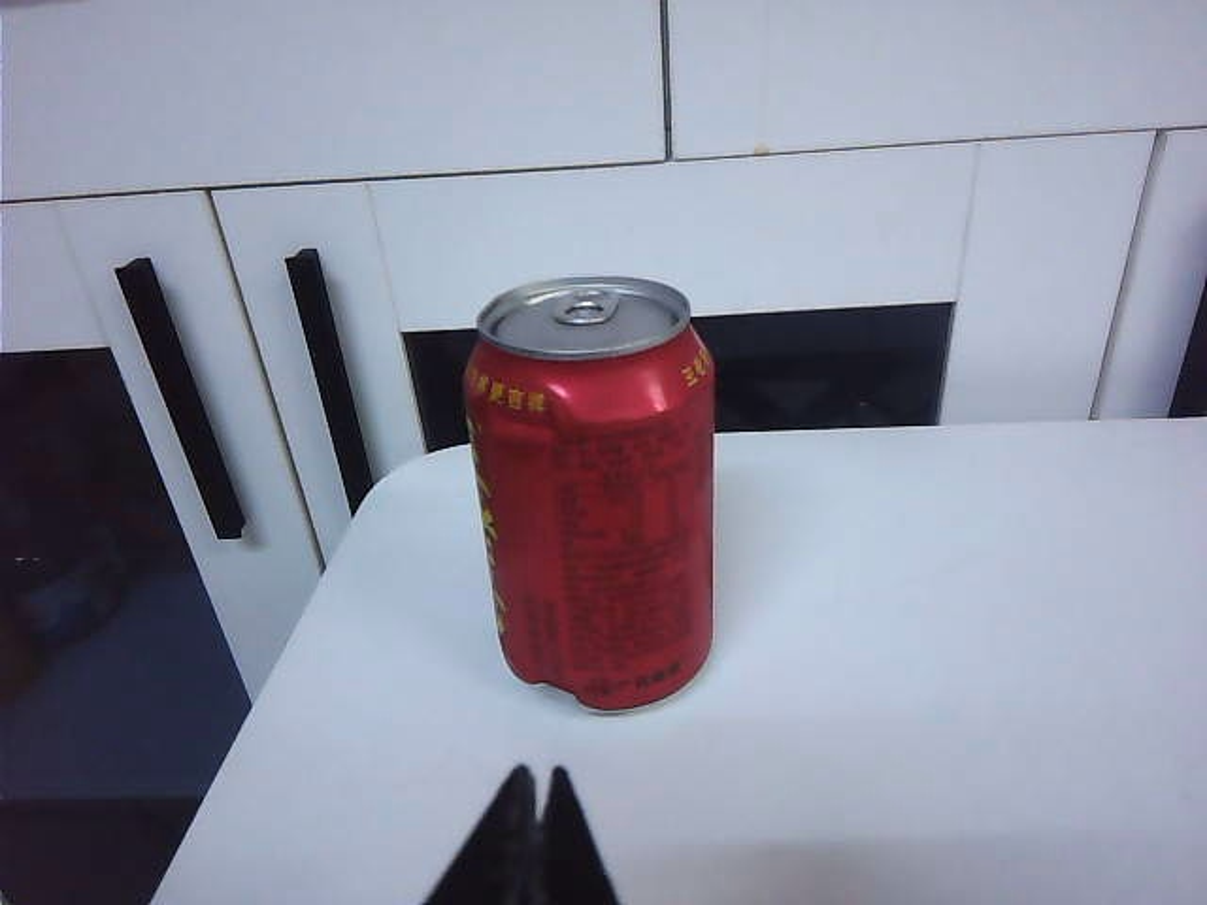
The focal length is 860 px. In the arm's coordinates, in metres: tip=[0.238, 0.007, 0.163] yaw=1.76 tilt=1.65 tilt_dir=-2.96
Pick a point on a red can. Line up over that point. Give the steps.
Red can: at (589, 376)
Where the gripper would land: below the image
Gap right in the image ≈ 0.002 m
Gap up in the image ≈ 0.110 m
Image right, in the arm's axes = (cos(yaw), sin(yaw)) = (cos(1.76), sin(1.76)) = (-0.188, 0.982)
Image up, in the arm's axes = (-sin(yaw), cos(yaw)) = (-0.982, -0.188)
Move = gap right · image right + gap up · image up = 0.002 · (-0.188, 0.982) + 0.110 · (-0.982, -0.188) = (-0.108, -0.019) m
New position = tip + move = (0.238, 0.007) + (-0.108, -0.019) = (0.130, -0.012) m
Length of the move = √((-0.108)² + (-0.019)²) = 0.110 m
Lined up already (within 0.02 m)? 0.110 ≥ 0.02, so no
